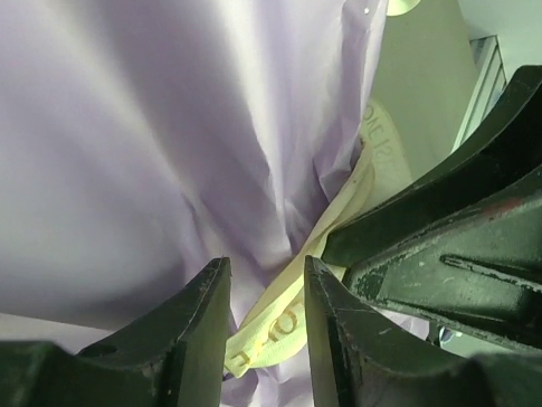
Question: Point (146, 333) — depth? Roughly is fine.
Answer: approx. 3 inches

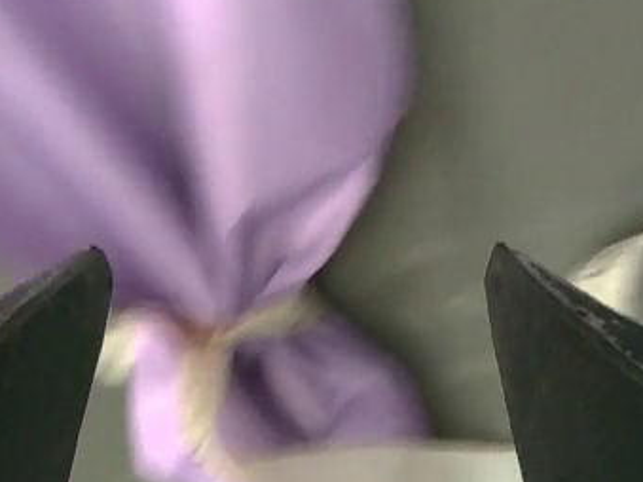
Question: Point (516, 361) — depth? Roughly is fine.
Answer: approx. 5 inches

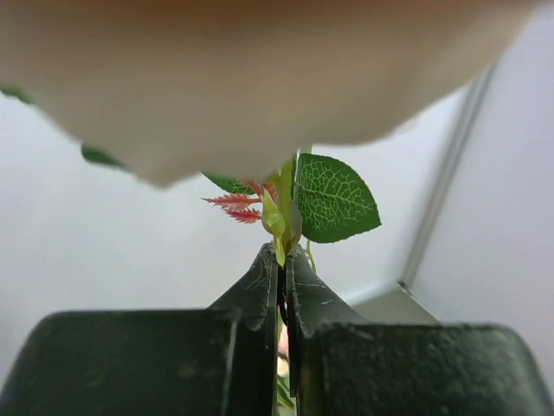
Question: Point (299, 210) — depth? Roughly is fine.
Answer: approx. 5 inches

